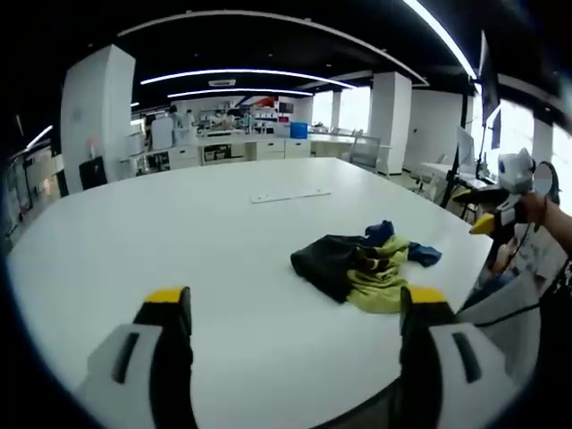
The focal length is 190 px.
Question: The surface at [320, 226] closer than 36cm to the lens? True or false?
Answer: False

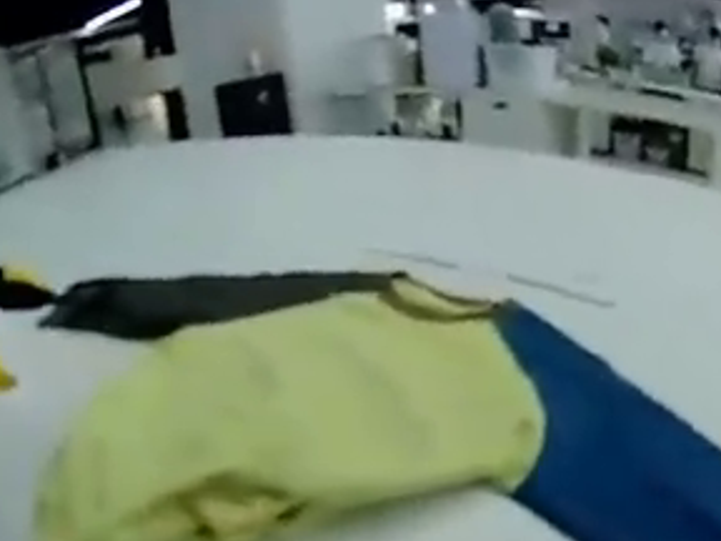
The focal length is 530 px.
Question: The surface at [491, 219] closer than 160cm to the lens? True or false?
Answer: True

